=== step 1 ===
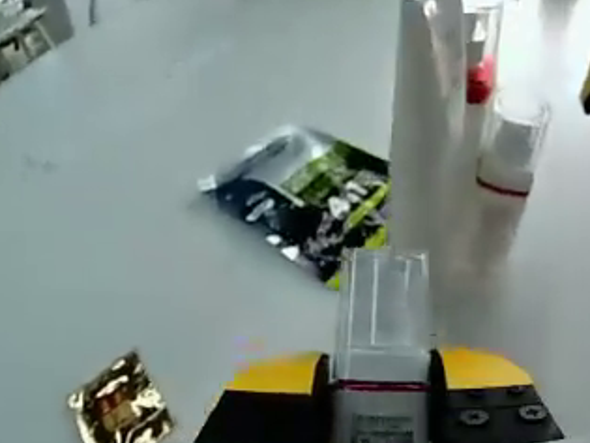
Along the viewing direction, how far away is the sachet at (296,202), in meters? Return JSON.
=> {"value_m": 0.300}
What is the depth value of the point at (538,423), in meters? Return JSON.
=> {"value_m": 0.065}
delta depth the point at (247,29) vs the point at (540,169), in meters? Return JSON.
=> {"value_m": 0.315}
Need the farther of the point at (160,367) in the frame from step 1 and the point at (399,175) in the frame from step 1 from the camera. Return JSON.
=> {"value": "point at (160,367) in the frame from step 1"}
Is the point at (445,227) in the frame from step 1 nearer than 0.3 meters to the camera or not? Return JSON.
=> {"value": true}
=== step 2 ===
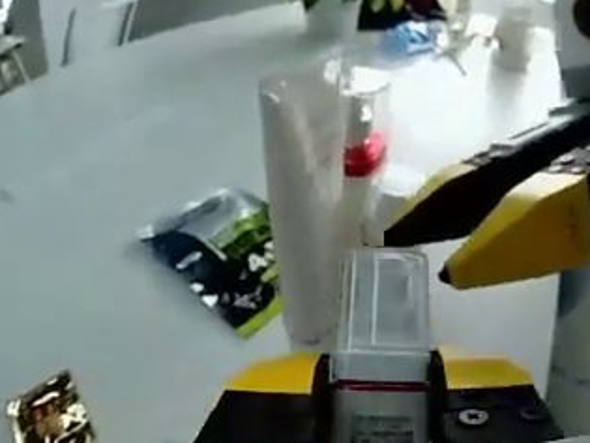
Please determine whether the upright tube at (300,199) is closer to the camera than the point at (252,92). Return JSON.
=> {"value": true}
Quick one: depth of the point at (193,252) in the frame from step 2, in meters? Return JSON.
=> {"value_m": 0.334}
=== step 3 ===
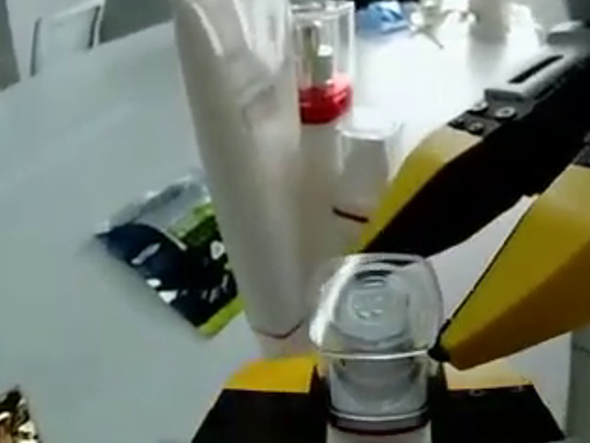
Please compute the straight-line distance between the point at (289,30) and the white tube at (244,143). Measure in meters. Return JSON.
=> {"value_m": 0.048}
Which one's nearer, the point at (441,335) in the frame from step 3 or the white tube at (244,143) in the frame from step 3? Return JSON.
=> {"value": "point at (441,335) in the frame from step 3"}
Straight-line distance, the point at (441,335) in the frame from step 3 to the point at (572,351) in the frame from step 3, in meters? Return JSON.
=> {"value_m": 0.181}
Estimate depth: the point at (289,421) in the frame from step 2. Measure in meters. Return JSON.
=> {"value_m": 0.079}
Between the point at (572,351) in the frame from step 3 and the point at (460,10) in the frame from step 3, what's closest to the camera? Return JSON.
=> {"value": "point at (572,351) in the frame from step 3"}
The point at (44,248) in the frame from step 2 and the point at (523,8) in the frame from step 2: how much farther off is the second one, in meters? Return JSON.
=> {"value_m": 0.370}
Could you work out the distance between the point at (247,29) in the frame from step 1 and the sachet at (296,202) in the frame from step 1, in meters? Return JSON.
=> {"value_m": 0.430}
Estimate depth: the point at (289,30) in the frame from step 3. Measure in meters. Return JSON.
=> {"value_m": 0.133}
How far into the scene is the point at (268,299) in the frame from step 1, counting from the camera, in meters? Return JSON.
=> {"value_m": 0.251}
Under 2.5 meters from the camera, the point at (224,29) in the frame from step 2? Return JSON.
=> {"value": true}
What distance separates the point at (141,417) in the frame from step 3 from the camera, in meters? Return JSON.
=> {"value_m": 0.184}
